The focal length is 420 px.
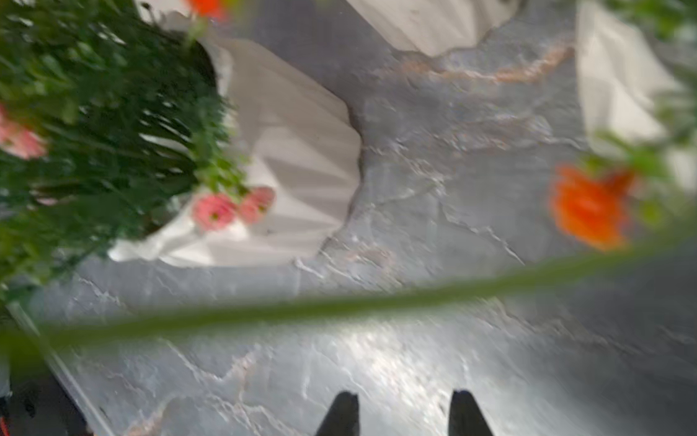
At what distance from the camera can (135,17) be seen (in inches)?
4.61

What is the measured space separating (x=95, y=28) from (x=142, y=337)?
19.7 centimetres

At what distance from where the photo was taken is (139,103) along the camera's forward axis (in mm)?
118

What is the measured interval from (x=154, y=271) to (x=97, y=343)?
61 mm

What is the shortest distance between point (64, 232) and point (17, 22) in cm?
4.4

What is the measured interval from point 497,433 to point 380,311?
6.4 cm

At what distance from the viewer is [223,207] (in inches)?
5.40

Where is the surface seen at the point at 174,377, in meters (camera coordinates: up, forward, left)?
(-0.079, 0.248, 0.092)

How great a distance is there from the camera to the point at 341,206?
0.622 feet

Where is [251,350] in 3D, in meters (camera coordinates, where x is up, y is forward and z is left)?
(-0.061, 0.223, 0.047)

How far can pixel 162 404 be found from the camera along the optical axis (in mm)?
251

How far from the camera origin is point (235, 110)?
0.136 meters

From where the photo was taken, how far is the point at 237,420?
0.736ft

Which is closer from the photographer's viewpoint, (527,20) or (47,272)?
(47,272)

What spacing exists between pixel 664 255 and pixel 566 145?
4.9cm

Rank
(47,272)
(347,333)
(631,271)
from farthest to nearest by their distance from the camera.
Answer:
(347,333) > (631,271) > (47,272)

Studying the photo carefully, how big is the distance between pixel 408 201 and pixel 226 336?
0.394 feet

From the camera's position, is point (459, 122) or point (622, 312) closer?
point (622, 312)

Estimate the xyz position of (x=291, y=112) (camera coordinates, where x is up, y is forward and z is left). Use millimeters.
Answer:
(37, 157, 20)

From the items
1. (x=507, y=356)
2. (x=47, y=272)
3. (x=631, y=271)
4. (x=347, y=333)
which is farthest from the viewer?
(x=347, y=333)

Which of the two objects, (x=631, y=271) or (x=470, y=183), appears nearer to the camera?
(x=631, y=271)

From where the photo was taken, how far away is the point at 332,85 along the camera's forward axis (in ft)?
0.692

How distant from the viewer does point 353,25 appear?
0.208m
